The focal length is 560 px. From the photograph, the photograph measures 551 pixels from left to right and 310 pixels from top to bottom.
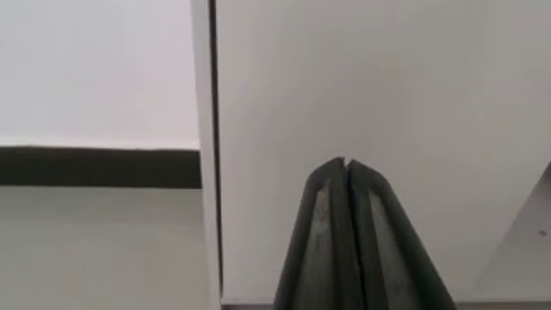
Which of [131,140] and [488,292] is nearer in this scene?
[488,292]

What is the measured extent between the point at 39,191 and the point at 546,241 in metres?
0.513

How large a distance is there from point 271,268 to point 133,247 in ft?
0.783

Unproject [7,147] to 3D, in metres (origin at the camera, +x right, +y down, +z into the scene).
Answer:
(-0.272, -0.007, 0.582)

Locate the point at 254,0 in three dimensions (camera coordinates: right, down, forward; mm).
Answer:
(-9, -65, 242)

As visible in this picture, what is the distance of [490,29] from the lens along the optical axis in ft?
0.841

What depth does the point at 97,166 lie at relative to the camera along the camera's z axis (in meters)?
0.600

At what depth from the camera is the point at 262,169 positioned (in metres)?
0.314

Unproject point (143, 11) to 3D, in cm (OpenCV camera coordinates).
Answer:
(-11.1, -12.2, 49.2)

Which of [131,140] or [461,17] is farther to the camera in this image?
[131,140]

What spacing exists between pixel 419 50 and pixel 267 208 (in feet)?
0.434

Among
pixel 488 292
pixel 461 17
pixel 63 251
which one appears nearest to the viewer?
pixel 461 17

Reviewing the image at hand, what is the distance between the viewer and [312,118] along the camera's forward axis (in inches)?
11.38

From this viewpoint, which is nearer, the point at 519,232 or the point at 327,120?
the point at 327,120

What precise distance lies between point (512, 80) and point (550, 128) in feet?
0.149

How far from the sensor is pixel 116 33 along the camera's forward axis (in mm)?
506

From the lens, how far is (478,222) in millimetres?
361

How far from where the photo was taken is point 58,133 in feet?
1.896

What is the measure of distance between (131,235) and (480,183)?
37.7cm

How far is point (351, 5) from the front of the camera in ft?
0.808

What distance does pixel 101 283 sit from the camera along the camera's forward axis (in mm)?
548

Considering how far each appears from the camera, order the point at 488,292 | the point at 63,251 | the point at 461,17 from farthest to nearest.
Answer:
the point at 63,251 → the point at 488,292 → the point at 461,17

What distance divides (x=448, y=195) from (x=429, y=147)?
0.152 feet
